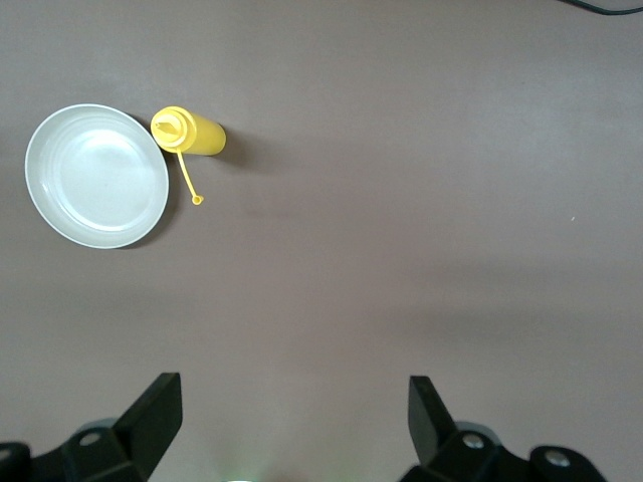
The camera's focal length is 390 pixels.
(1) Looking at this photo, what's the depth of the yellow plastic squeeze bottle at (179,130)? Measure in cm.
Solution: The yellow plastic squeeze bottle at (179,130) sits about 40.2 cm away.
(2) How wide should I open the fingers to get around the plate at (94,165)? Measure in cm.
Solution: 20.1 cm
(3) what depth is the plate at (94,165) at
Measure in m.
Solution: Roughly 0.551 m from the viewpoint.
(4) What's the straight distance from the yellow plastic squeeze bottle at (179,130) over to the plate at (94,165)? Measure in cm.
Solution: They're about 23.2 cm apart.
